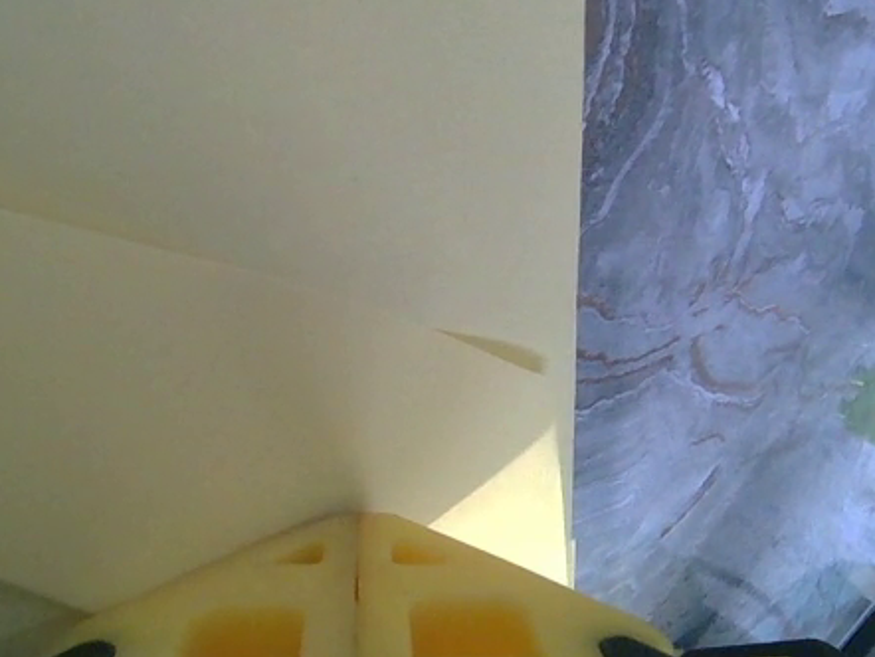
**Is the gap between the fingertips and the yellow paper at 191,187 smaller than 10cm? Yes or no?**
yes

